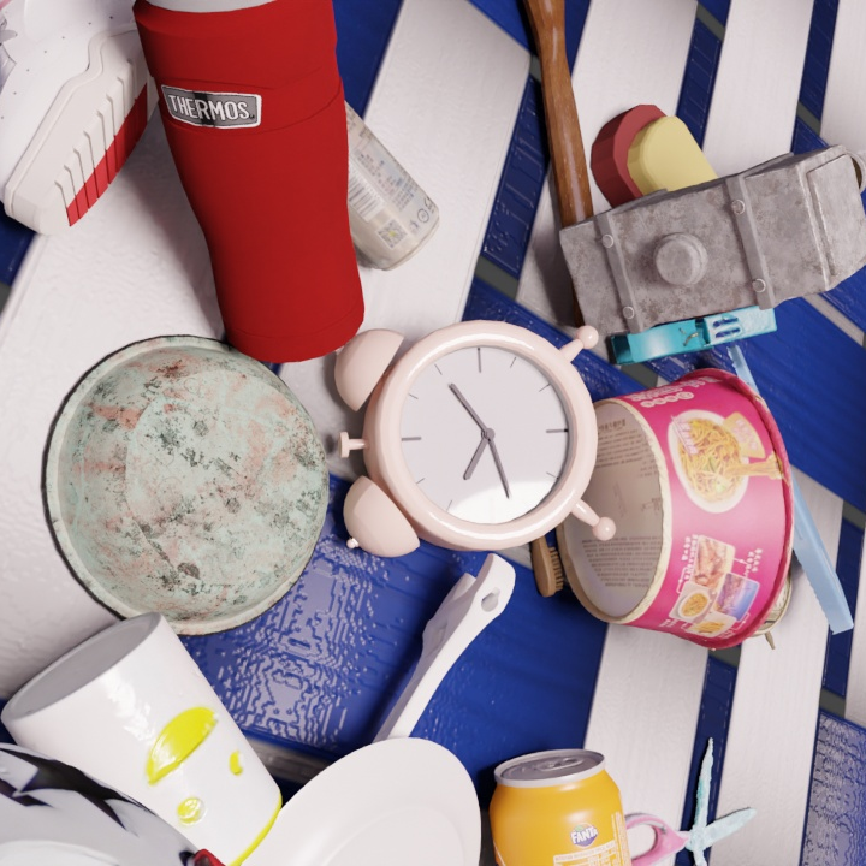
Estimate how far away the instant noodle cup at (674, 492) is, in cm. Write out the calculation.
Endpoints: (700, 369), (700, 646)
Real span ~ 17.3 cm
Span in pixels = 646 - 369 = 277 px
Focal length ~ 1100 px
Depth = focal length * real span / span in pixels = 1100 * 17.3 / 277 = 68.7 cm
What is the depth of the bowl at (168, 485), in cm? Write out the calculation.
Endpoints: (185, 336), (185, 635)
Real span ~ 15.2 cm
Span in pixels = 635 - 336 = 299 px
Depth = focal length * real span / span in pixels = 1100 * 15.2 / 299 = 55.9 cm
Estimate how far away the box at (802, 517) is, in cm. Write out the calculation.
Endpoints: (728, 348), (848, 631)
Real span ~ 23.1 cm
Span in pixels = sqrt((848 - 728)**2 + (631 - 348)**2) = 307 px
Depth = focal length * real span / span in pixels = 1100 * 23.1 / 307 = 82.8 cm
